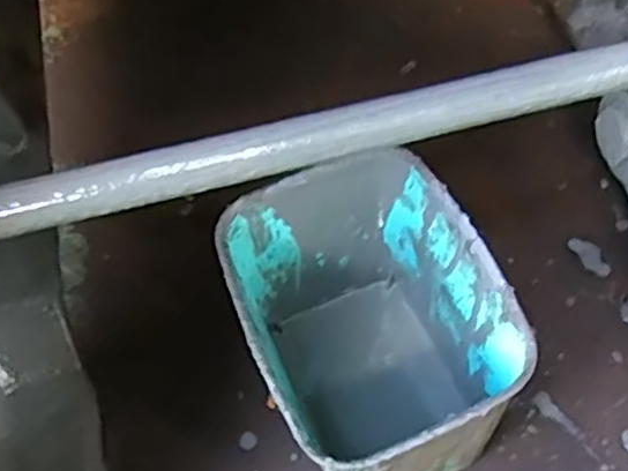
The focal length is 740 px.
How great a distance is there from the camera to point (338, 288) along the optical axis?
49.1cm

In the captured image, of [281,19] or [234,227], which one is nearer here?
[234,227]

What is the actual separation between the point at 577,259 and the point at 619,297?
0.04 meters

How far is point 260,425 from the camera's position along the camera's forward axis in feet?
1.58

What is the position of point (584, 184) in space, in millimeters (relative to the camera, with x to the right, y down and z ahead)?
(205, -39, 545)

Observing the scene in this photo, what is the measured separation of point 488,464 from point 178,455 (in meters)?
0.20

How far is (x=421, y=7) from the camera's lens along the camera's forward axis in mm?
804

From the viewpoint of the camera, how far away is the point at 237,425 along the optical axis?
482mm

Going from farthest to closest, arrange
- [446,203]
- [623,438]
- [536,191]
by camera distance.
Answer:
[536,191]
[623,438]
[446,203]

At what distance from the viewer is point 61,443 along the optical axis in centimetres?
46.9

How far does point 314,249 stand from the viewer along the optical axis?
45.0cm

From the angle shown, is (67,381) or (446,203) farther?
(67,381)

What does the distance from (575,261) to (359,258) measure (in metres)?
0.17

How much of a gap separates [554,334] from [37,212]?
355 millimetres

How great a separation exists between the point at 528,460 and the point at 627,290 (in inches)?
5.85

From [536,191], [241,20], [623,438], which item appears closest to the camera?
[623,438]

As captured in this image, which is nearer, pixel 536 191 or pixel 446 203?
pixel 446 203

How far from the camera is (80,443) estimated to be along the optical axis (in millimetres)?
471

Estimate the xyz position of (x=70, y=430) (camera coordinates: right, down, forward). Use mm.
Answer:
(-152, 123, 473)

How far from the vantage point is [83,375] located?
483 millimetres

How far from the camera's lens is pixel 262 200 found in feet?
1.31

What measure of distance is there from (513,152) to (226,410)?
0.28 meters

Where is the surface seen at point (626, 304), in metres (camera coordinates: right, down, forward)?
(0.222, 0.049, 0.506)
